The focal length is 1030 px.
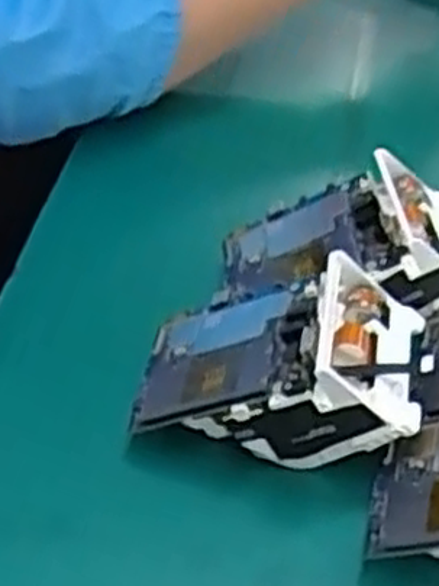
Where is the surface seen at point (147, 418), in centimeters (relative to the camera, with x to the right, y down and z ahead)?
(-2.9, 5.1, 41.2)

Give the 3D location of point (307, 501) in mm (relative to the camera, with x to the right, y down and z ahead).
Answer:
(35, 83, 403)

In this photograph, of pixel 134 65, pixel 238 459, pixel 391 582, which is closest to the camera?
pixel 391 582

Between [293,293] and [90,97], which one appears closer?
[293,293]

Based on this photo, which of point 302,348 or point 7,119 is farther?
point 7,119

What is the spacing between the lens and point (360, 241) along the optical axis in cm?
46.3

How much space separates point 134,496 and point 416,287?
5.97 inches

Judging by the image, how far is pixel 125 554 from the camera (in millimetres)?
398

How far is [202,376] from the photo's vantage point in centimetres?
41.7

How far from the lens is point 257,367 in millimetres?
409

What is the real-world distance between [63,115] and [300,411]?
0.890ft

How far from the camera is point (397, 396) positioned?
1.323 feet

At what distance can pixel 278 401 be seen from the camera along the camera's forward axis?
389 millimetres

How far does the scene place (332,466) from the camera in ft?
1.341

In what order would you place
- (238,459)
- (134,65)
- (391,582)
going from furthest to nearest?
1. (134,65)
2. (238,459)
3. (391,582)

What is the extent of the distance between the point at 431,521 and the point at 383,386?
61mm

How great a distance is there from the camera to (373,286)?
0.432 meters

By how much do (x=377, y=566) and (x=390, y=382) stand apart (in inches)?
2.81

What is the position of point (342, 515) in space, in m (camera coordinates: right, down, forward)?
(0.048, 0.087, 0.394)

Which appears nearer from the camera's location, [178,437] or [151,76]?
[178,437]

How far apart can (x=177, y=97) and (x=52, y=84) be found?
0.105 metres

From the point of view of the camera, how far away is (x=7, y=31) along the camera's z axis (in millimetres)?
552

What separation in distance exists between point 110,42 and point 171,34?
0.036m
